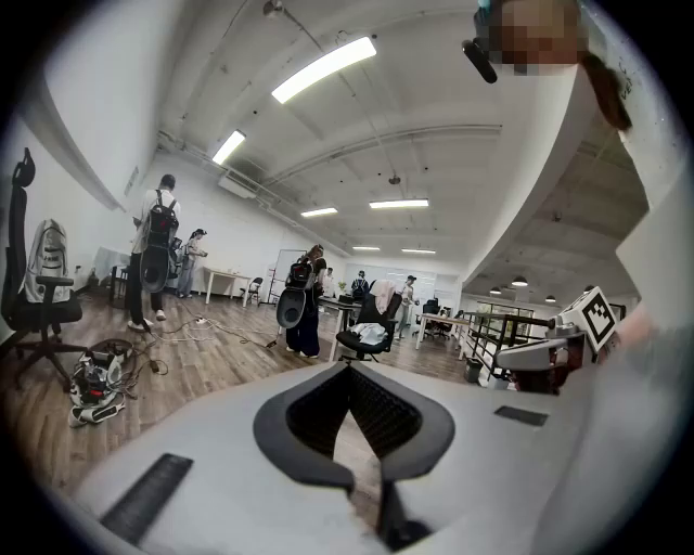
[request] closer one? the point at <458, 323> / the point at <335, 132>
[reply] The point at <335, 132>
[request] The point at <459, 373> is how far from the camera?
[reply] About 2.06 meters
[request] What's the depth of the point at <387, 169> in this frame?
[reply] About 3.25 meters
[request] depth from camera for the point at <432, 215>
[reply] About 4.61 meters
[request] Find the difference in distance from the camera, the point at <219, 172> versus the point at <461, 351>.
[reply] About 0.44 meters
